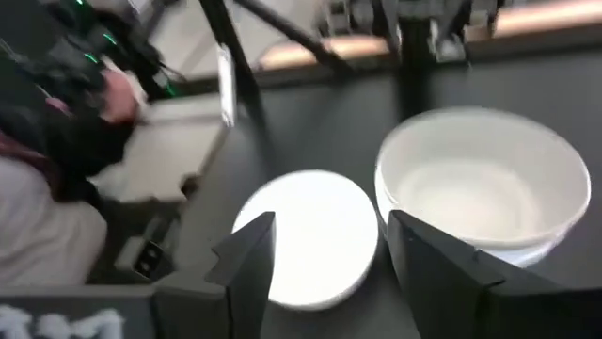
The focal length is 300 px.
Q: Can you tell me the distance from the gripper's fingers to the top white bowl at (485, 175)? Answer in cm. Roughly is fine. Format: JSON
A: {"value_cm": 27}
